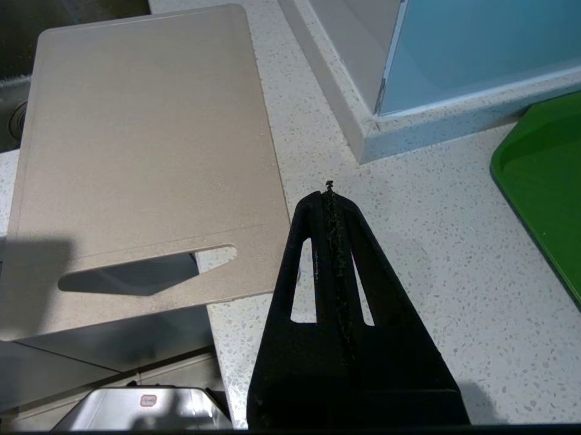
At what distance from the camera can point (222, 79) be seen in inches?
17.03

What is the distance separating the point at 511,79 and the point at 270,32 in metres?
0.273

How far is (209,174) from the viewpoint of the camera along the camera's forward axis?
37.6 centimetres

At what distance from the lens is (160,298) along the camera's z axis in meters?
0.317

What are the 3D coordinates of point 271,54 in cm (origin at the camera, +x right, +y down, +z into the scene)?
(-2.3, -19.1, 45.3)

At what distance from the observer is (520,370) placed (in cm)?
29.2

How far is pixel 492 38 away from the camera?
0.996 ft

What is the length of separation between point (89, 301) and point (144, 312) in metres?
0.049

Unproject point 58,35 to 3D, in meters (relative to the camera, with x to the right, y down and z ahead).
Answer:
(-0.282, -0.220, 0.464)

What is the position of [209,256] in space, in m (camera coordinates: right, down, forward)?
(-0.071, 0.034, 0.336)

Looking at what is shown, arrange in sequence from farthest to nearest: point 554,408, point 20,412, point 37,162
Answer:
point 20,412 → point 37,162 → point 554,408

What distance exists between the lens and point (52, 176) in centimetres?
37.7

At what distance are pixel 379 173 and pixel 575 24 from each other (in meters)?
0.200

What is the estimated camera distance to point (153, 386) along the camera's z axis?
876 mm

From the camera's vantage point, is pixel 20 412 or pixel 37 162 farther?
pixel 20 412

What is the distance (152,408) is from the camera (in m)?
0.837

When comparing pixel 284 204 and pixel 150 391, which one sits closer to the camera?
pixel 284 204

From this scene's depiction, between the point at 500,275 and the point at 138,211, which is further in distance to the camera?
the point at 138,211

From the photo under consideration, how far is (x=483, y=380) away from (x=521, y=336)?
50 millimetres

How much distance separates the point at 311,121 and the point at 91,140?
0.748ft

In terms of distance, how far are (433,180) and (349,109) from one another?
10.5 cm

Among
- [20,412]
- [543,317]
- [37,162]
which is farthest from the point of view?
[20,412]

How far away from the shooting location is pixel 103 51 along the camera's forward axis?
0.452 metres
